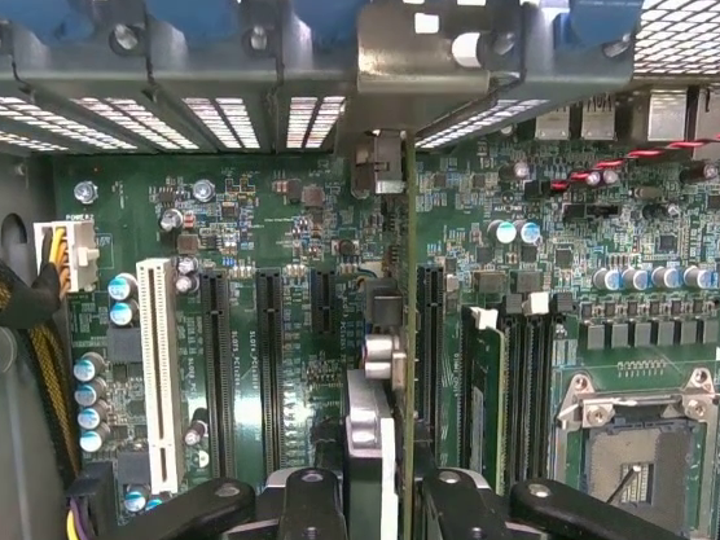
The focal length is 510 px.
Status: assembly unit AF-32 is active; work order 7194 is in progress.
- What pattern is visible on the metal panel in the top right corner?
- The metal panel in the top right corner has a repeating mesh pattern of perforations.
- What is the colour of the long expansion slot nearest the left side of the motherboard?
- The long expansion slot nearest the left side is white.
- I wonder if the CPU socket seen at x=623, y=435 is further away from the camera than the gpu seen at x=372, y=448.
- yep
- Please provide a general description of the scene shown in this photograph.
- The photograph shows the interior of a computer case containing a circuit board with expansion slots, capacitors and a processor socket. An expansion card stands upright near the centre, with black gripper fingers visible at the bottom edge. A metal case panel with ventilated sections runs along the top.
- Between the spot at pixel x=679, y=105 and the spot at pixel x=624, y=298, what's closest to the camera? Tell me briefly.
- The closer one is the spot at pixel x=679, y=105.
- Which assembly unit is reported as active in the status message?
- The status message reports that assembly unit AF-32 is active.
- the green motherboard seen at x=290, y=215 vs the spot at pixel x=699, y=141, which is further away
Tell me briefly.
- The green motherboard seen at x=290, y=215 is further away.
